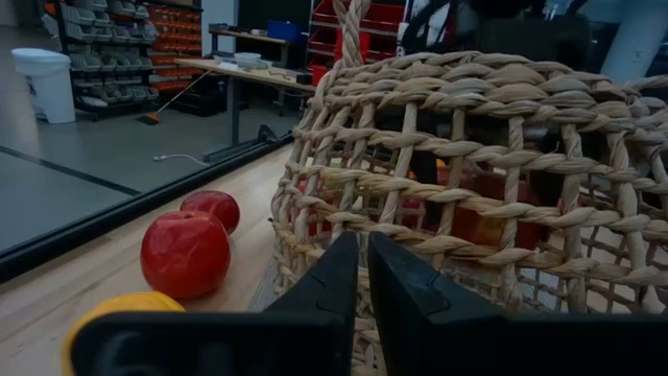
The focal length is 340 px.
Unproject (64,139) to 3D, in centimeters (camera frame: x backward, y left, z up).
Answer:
(-254.9, 207.9, 38.5)

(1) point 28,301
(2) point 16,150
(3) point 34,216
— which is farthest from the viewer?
(2) point 16,150

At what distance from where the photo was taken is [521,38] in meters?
0.213

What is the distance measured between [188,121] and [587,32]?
3753 millimetres

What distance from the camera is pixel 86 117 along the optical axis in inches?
117.66

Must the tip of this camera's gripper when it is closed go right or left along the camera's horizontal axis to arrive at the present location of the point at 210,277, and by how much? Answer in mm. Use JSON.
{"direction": "left", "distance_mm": 121}

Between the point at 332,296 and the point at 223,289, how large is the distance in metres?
0.287

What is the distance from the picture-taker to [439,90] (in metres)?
0.144

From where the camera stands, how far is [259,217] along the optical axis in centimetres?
45.7

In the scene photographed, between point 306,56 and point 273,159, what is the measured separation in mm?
3480

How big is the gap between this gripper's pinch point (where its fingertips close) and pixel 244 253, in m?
0.296

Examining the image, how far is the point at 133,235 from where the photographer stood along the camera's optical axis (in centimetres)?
37.5

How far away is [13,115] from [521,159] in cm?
384.2

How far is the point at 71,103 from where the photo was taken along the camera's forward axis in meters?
2.784

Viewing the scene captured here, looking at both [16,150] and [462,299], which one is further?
[16,150]

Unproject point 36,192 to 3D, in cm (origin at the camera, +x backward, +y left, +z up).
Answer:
(-184.0, 165.6, -1.5)

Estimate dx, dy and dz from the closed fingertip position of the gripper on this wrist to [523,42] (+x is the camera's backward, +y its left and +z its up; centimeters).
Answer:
(-10.3, -10.8, 11.3)

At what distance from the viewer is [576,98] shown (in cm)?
13.3

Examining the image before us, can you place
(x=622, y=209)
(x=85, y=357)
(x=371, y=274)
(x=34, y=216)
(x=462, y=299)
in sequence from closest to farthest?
1. (x=85, y=357)
2. (x=462, y=299)
3. (x=371, y=274)
4. (x=622, y=209)
5. (x=34, y=216)

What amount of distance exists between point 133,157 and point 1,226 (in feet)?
3.359

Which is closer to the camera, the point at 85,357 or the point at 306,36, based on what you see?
the point at 85,357

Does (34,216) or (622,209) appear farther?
(34,216)

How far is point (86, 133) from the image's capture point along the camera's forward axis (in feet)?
8.989

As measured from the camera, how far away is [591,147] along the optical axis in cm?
13.6

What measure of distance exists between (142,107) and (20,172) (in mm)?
1589

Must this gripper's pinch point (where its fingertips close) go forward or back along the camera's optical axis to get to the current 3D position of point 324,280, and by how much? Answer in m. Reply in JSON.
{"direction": "back", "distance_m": 0.038}

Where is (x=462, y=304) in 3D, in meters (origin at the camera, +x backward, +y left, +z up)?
(-0.062, -0.023, -0.021)
